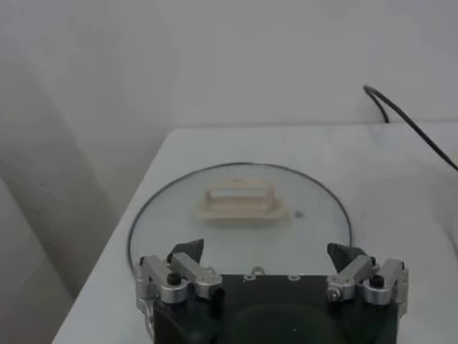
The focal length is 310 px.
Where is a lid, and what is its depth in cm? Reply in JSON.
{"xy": [279, 243], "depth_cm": 36.6}
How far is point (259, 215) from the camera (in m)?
0.360
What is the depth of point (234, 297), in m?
0.148
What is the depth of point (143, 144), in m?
0.653
